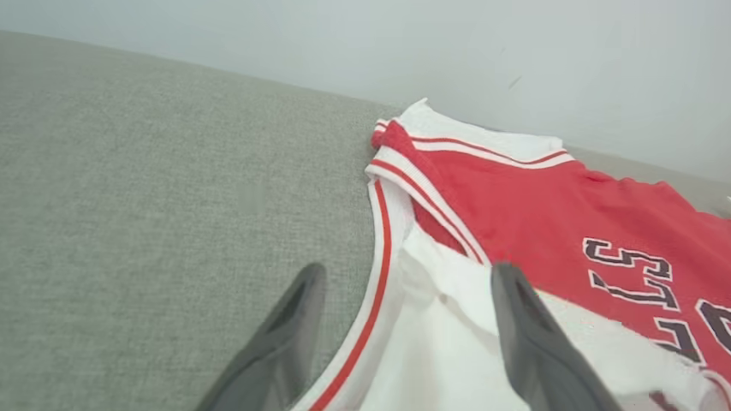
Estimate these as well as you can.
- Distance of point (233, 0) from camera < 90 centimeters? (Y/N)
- Y
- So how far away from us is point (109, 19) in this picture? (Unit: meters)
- 0.455 meters
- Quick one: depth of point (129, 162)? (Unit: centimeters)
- 21.3 centimeters
